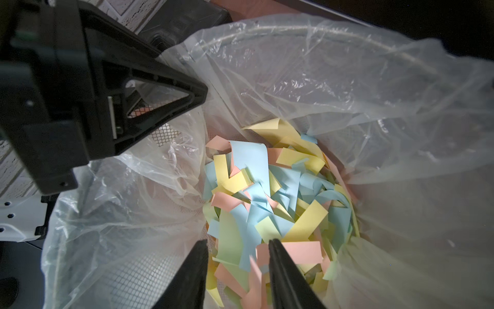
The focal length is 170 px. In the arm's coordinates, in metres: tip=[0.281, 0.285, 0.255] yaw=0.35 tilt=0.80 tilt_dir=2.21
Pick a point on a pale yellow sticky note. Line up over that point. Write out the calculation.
Pale yellow sticky note: pixel (314, 214)
Going straight down, the gripper lands at: (266, 230)
Gap right in the picture ≈ 0.050 m
Gap up in the picture ≈ 0.018 m
Picture right, in the arm's axes = (cos(yaw), sin(yaw)) = (cos(0.35), sin(0.35)) = (0.939, 0.343)
Picture up, in the arm's axes = (-sin(yaw), cos(yaw)) = (-0.343, 0.939)
Move = gap right * picture right + gap up * picture up = 0.050 * (0.939, 0.343) + 0.018 * (-0.343, 0.939) = (0.041, 0.034) m
New position = tip + move = (0.281, 0.285) + (0.041, 0.034) = (0.322, 0.319) m
Distance to move = sqrt(0.041^2 + 0.034^2) = 0.053 m
Lined up already (within 0.02 m)? 0.053 >= 0.02, so no
